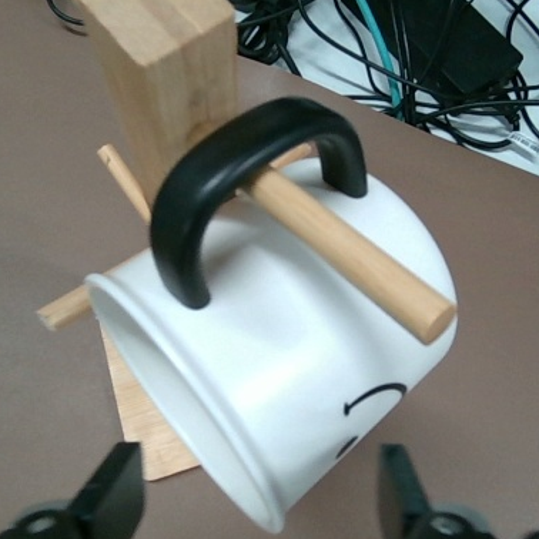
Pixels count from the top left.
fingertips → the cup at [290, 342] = 5.5cm
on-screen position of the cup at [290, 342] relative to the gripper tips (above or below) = above
